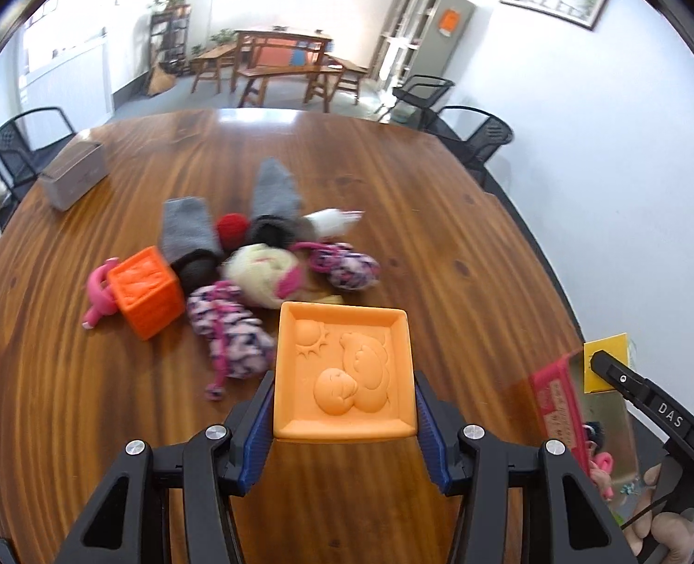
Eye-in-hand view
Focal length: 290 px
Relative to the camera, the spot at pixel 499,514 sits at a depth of 39 millimeters.
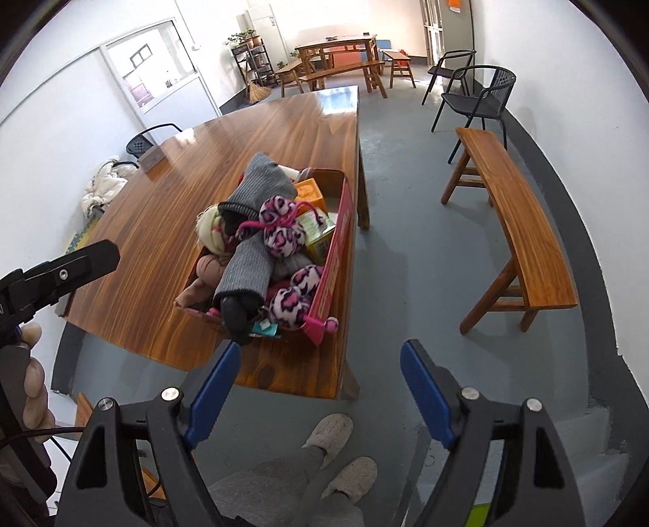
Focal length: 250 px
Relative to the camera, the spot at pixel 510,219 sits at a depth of 643 millimeters.
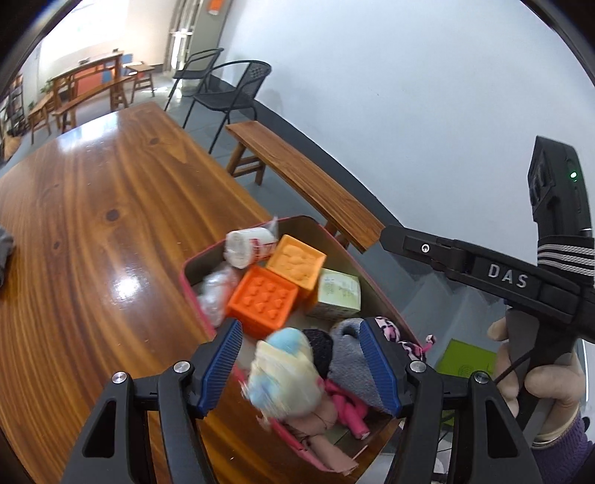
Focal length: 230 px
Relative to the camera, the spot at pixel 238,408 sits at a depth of 190 millimeters.
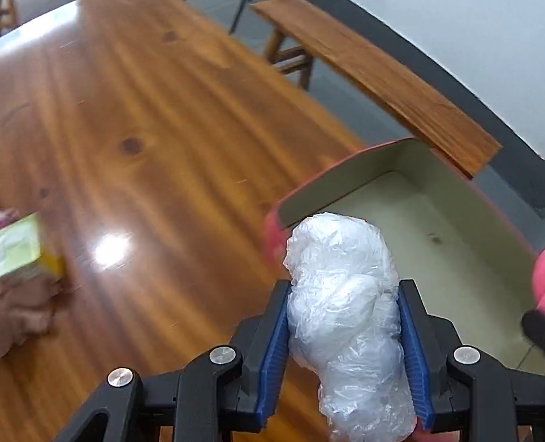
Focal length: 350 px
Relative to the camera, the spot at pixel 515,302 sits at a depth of 272 millimeters.
